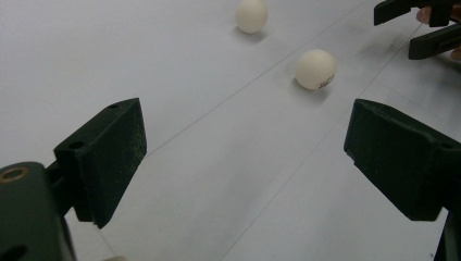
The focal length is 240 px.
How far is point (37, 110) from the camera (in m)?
0.196
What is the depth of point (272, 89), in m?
0.245
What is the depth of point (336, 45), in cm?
31.1
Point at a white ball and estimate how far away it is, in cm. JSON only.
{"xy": [315, 64], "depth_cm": 22.5}
